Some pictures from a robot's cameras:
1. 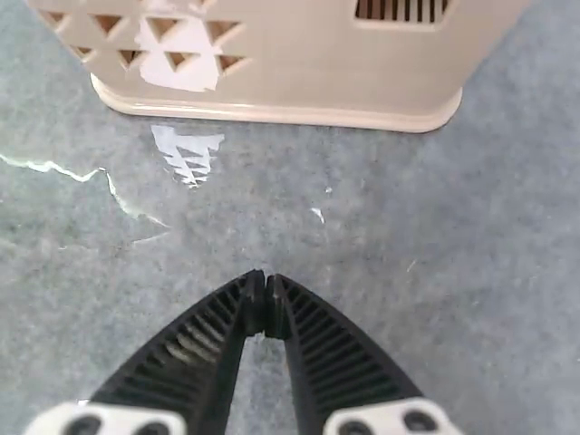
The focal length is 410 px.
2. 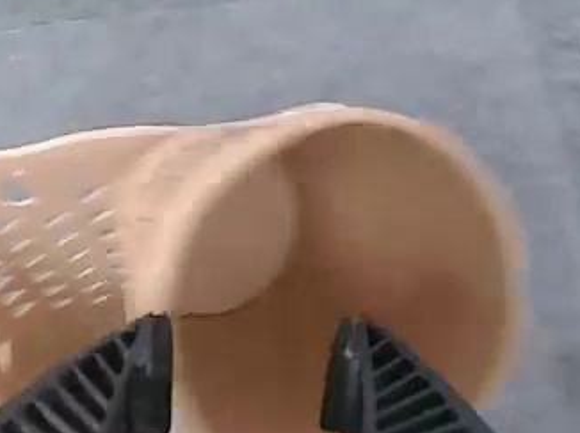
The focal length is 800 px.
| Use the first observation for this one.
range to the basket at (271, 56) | 128 mm |
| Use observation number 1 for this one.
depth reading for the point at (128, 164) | 166 mm |
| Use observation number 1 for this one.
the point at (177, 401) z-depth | 79 mm |
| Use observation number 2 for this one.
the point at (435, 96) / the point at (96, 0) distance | 197 mm |
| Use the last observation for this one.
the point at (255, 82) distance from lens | 425 mm |
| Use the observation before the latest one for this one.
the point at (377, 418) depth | 74 mm |
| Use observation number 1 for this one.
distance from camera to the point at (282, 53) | 127 mm |
